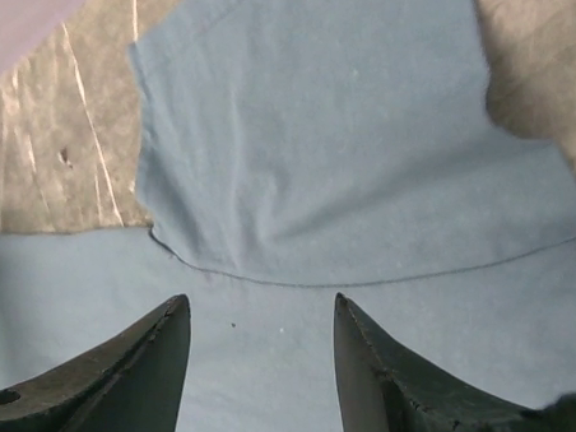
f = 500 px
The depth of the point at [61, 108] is 37.2 cm.
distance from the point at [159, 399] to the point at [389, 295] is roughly 12.9 cm
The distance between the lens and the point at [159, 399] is 10.9 cm.
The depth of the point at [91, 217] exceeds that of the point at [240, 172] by 10.3 cm.
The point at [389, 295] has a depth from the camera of 21.6 cm.
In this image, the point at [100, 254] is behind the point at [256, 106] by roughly 11.3 cm.
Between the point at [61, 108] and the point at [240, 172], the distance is 18.9 cm.
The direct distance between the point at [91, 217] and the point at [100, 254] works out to 2.8 cm.
